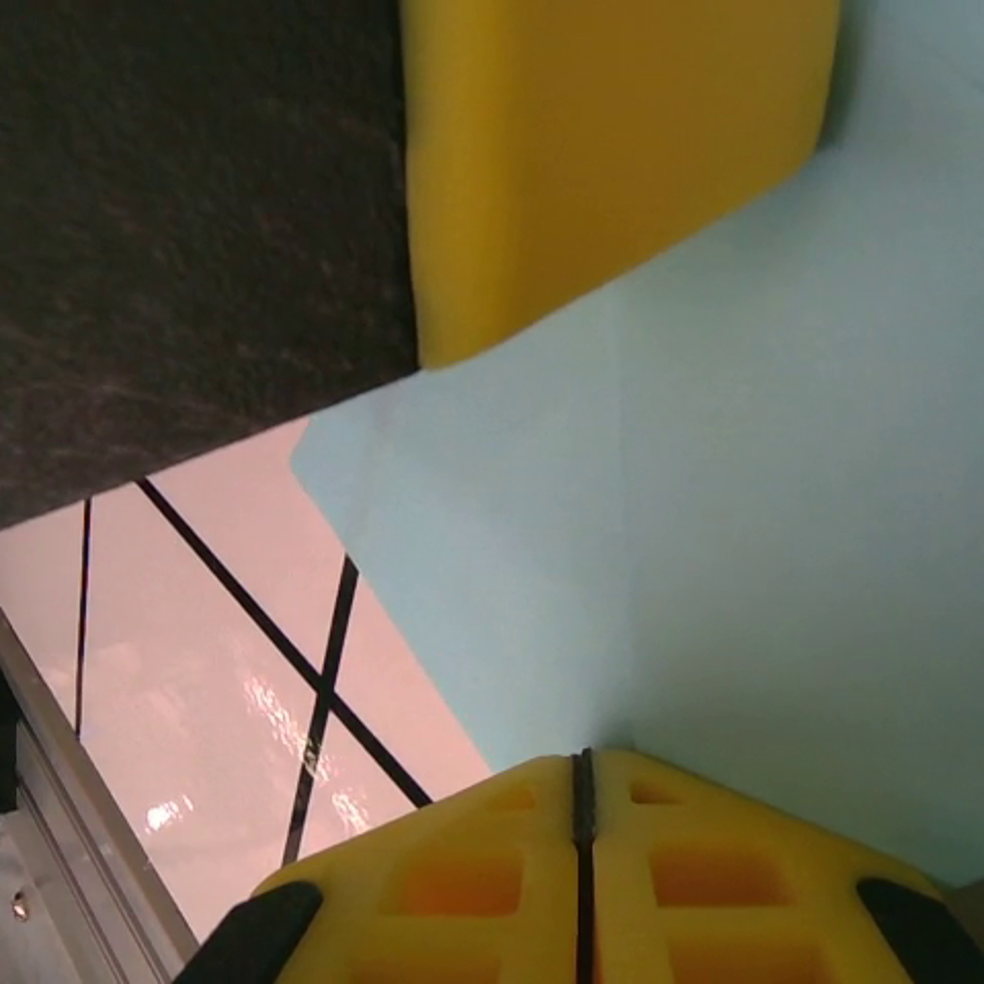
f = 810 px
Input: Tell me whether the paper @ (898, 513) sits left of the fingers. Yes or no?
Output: No.
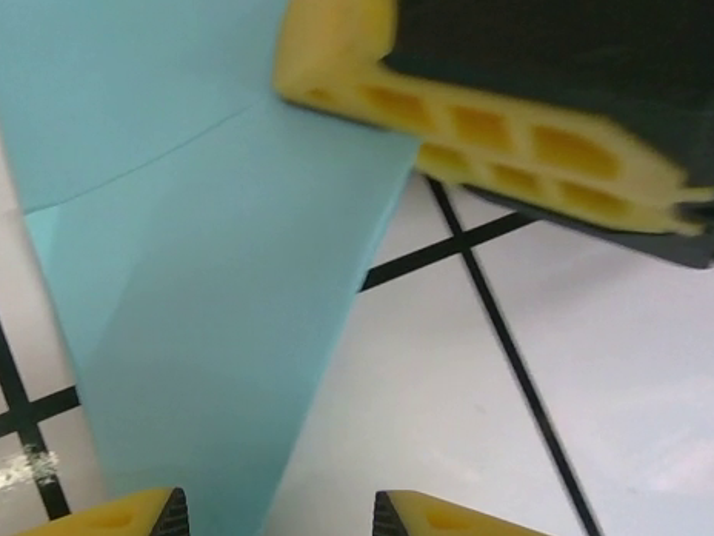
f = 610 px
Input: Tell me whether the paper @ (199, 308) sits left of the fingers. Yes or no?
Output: Yes.
